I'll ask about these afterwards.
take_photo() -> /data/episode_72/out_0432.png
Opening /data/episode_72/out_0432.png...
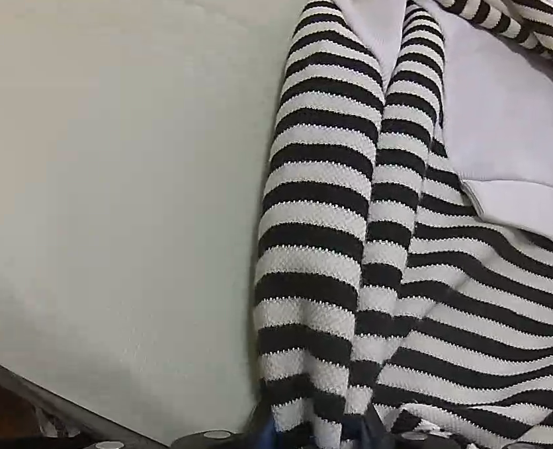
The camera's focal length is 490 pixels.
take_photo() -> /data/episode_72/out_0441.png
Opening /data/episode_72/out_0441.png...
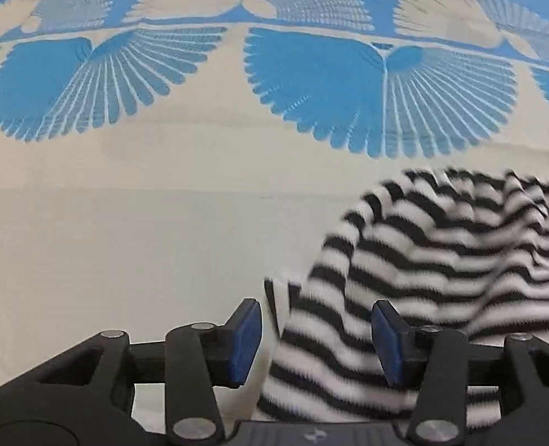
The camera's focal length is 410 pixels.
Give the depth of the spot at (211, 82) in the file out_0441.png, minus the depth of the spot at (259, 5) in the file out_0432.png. 0.069 m
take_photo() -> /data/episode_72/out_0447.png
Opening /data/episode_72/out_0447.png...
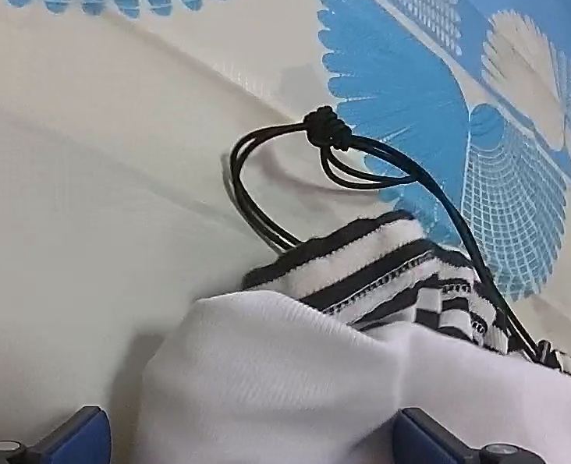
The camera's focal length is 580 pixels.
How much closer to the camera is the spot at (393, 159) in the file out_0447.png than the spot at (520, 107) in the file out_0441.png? 0.051 m
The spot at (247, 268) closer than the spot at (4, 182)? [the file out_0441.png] yes
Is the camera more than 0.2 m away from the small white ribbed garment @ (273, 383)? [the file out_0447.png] no
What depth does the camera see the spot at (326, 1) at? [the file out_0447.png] 0.294 m
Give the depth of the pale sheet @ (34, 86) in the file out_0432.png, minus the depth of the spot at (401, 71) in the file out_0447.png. -0.091 m
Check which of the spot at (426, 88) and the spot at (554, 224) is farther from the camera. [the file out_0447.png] the spot at (554, 224)
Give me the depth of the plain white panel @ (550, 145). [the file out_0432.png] 0.219 m
